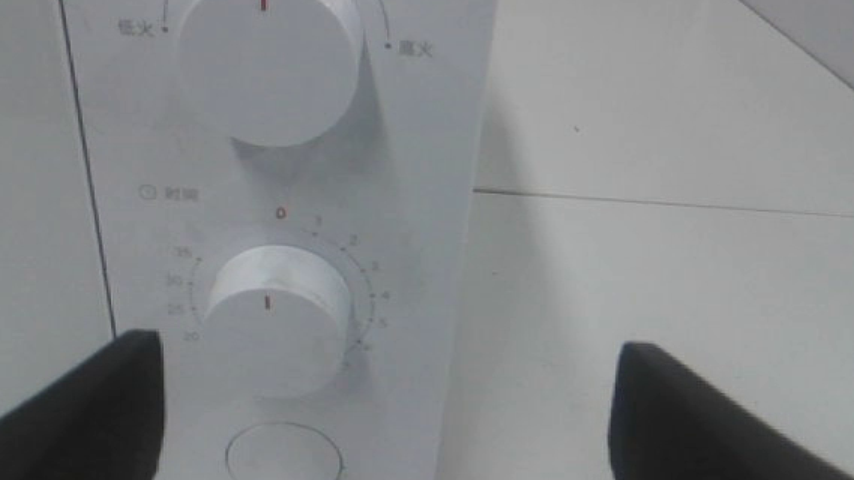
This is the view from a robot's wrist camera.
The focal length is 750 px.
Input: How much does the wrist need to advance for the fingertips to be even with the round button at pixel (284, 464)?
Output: 8.8 cm forward.
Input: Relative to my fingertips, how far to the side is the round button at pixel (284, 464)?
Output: 3.3 cm left, roughly.
